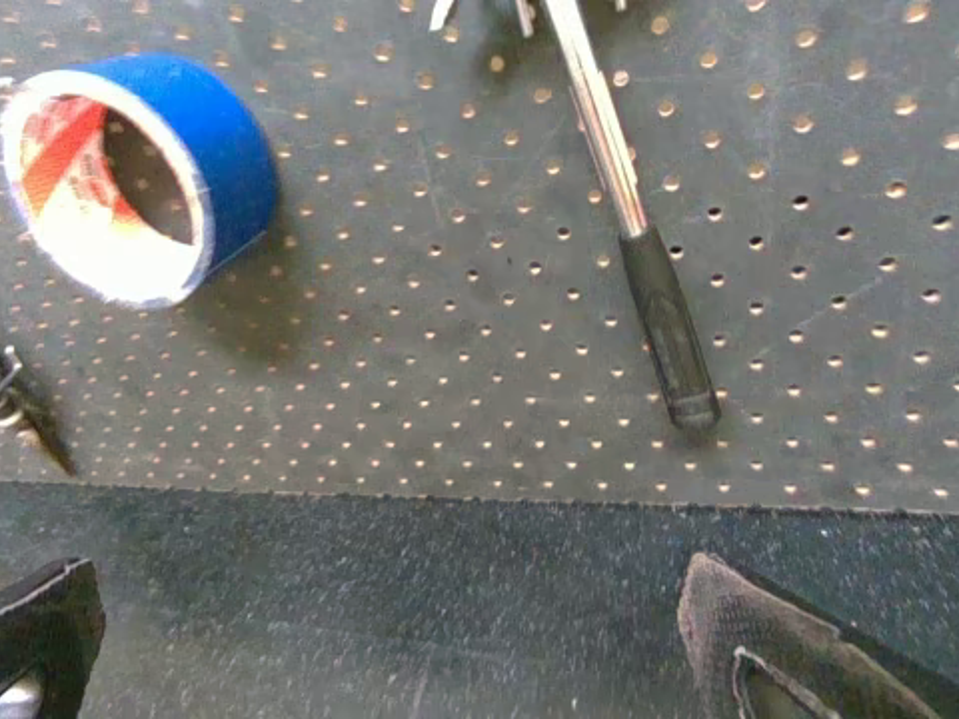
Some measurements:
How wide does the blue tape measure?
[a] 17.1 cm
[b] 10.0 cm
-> b
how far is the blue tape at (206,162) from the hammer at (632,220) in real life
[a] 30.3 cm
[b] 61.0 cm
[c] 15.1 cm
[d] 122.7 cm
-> c
